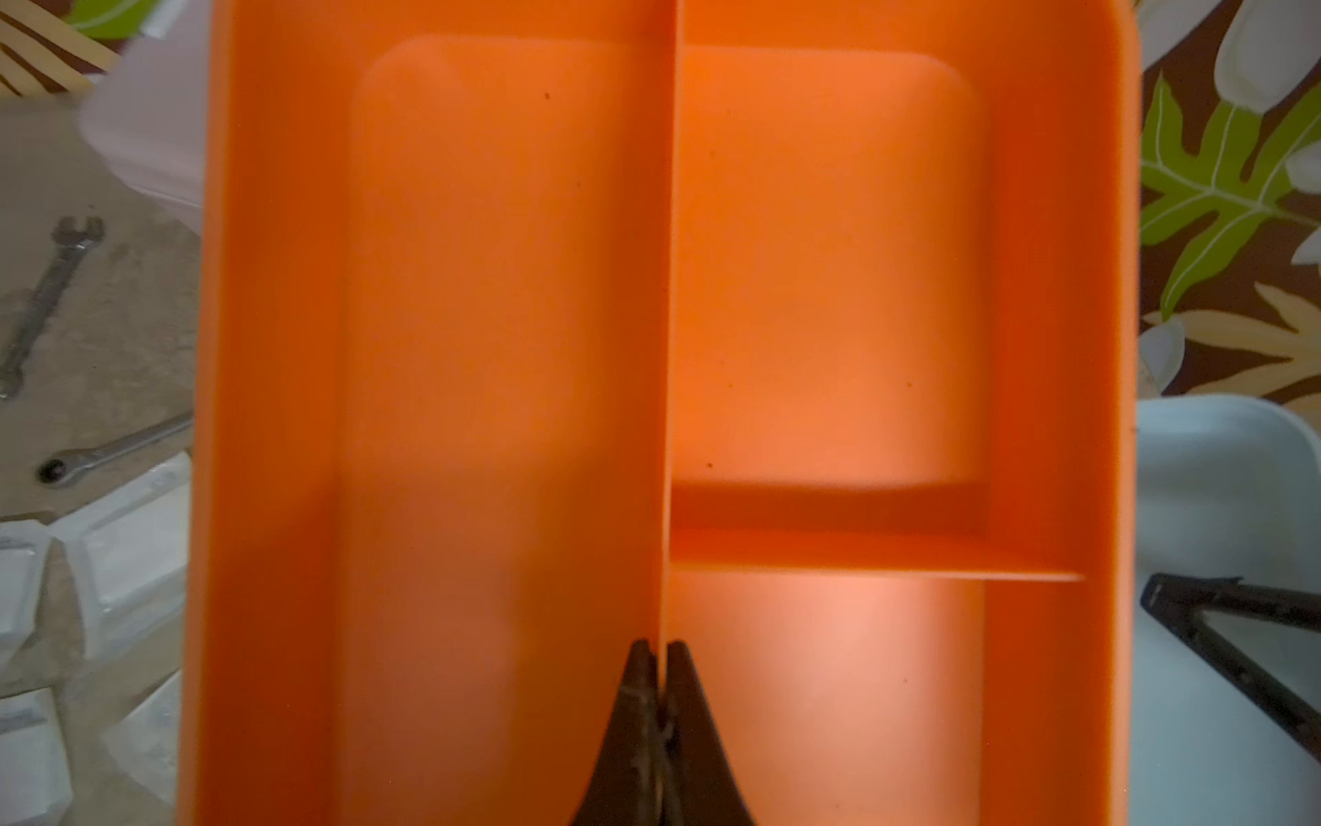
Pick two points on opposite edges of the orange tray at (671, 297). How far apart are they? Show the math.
True size ≈ 17.0 cm
Opposite edges: (197, 413), (1132, 413)
Size in the image = 1132 - 197 = 935 px
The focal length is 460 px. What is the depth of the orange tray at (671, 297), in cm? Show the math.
Distance = focal length * true size / size in the image = 460 * 17.0 / 935 = 8.4 cm
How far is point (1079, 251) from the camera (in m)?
0.090
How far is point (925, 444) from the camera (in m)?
0.107
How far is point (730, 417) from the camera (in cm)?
10.7
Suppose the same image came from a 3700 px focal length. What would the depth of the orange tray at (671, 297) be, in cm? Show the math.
Distance = focal length * true size / size in the image = 3700 * 17.0 / 935 = 67.3 cm
